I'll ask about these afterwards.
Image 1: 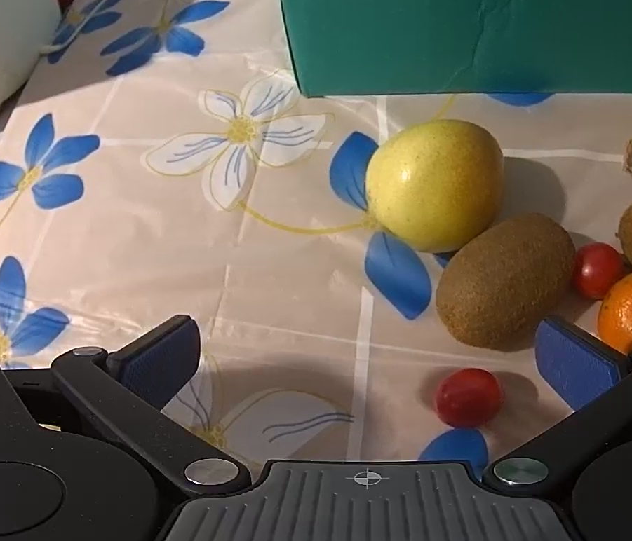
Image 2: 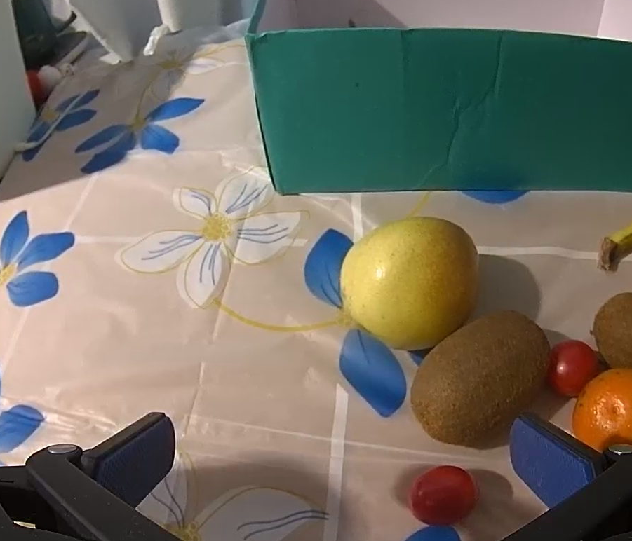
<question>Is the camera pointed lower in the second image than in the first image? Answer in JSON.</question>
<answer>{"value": "no"}</answer>
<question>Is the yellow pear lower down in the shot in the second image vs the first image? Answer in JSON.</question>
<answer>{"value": "yes"}</answer>
